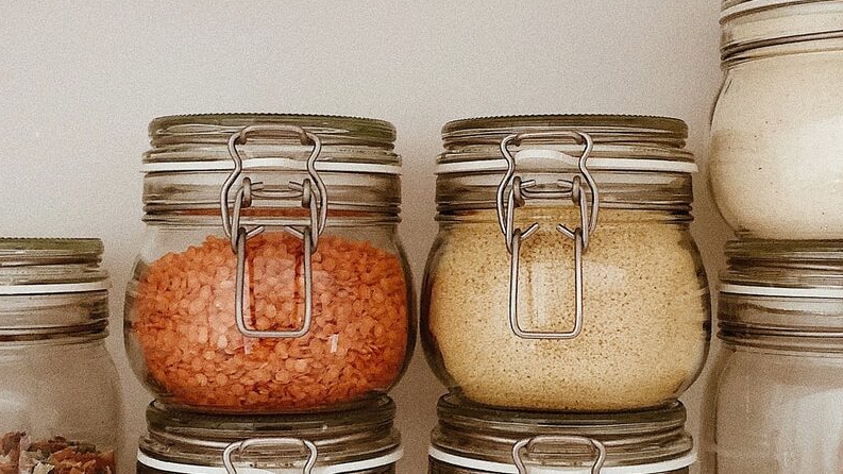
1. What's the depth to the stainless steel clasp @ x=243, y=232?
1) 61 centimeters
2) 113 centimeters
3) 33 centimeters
1
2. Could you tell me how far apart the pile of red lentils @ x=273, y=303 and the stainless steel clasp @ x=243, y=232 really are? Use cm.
3 centimeters
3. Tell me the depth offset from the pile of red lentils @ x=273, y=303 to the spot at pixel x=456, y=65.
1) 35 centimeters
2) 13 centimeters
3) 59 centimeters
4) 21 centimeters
2
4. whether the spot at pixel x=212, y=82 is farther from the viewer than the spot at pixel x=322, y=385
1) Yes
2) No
1
